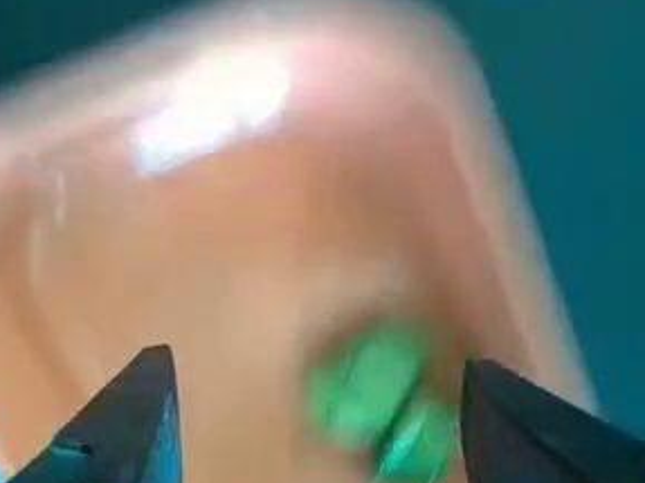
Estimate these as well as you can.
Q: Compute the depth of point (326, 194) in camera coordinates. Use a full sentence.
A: Along the camera's viewing axis, point (326, 194) is 22.8cm out.
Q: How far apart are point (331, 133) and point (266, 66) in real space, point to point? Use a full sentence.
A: The estimated distance from point (266, 66) to point (331, 133) is 2.8cm.
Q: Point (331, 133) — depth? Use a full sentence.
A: Point (331, 133) appears at a camera distance of 22.5cm.
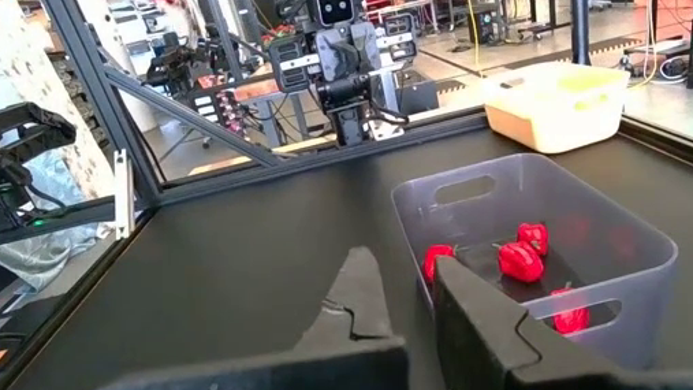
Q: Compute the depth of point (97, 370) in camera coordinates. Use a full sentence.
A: Along the camera's viewing axis, point (97, 370) is 38.3cm out.
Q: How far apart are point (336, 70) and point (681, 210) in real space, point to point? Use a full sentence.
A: The estimated distance from point (681, 210) to point (336, 70) is 39.7cm.
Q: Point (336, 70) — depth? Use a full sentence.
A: Point (336, 70) appears at a camera distance of 55.3cm.
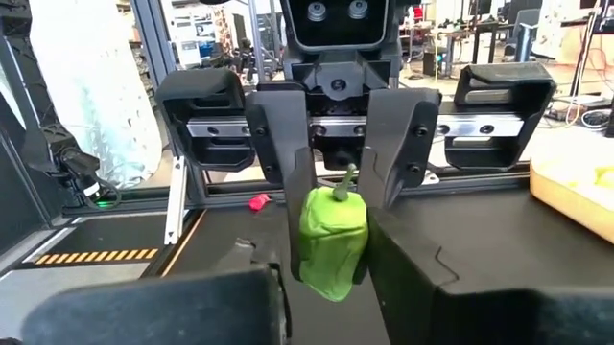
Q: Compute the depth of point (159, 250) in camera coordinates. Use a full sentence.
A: Along the camera's viewing axis, point (159, 250) is 48.1cm out.
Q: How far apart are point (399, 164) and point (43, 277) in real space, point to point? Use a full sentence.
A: The estimated distance from point (43, 277) to point (399, 164) is 55.4cm.
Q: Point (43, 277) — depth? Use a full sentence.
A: Point (43, 277) appears at a camera distance of 45.5cm.
